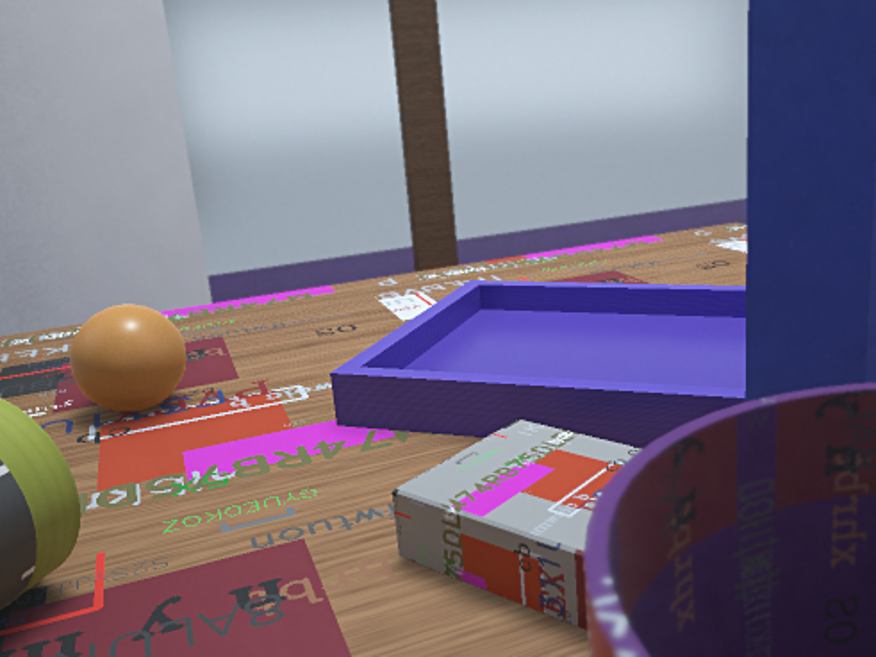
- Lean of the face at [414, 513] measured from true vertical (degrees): 0
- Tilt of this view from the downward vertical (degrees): 74
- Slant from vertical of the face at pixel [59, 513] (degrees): 4
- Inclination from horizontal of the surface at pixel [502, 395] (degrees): 90
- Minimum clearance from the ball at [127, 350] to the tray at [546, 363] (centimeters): 7.1
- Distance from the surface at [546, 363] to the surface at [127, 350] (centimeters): 16.1
